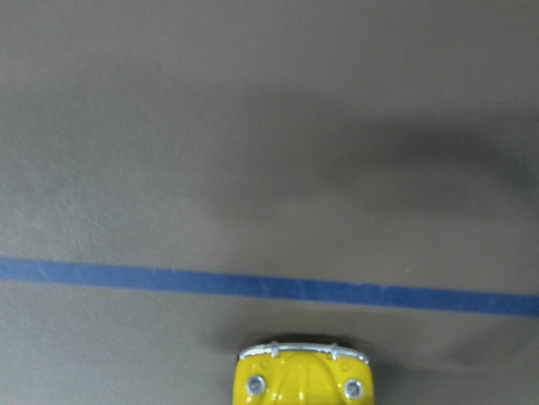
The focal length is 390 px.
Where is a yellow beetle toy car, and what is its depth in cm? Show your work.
Position in the image: (301, 378)
Opposite edges: (234, 373), (371, 373)
Apparent size = 371 - 234 = 137 px
Physical size ≈ 4.6 cm
Distance = focal length * physical size / apparent size = 390 * 4.6 / 137 = 13.1 cm
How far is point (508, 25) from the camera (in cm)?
7.8
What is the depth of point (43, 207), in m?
0.108
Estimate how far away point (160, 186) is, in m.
0.103
